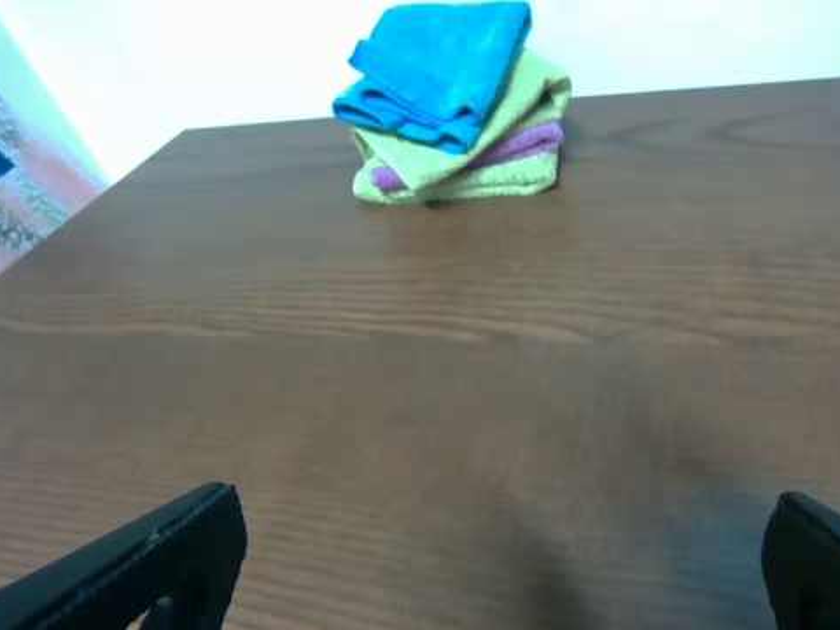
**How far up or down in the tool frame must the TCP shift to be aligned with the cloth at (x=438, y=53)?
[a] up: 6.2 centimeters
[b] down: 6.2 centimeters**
a

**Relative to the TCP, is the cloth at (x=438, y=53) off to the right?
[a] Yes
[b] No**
b

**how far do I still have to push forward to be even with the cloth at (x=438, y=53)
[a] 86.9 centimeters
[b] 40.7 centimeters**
b

